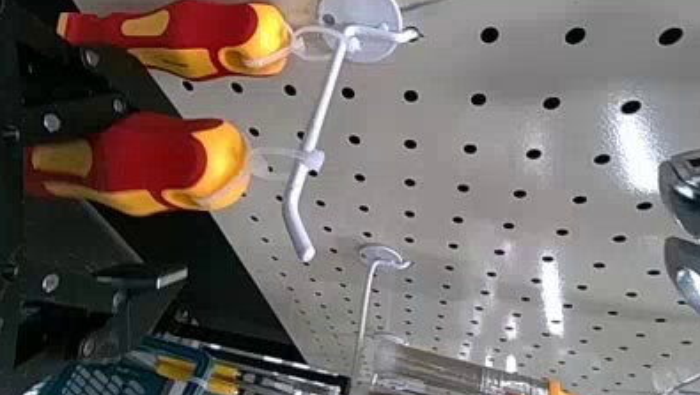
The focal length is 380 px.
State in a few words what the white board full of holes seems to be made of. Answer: Painted metal
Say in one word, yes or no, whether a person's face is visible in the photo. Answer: No
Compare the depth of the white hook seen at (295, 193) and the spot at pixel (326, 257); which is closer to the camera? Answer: The white hook seen at (295, 193) is closer to the camera.
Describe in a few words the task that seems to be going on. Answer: Handling tools hung on a pegboard
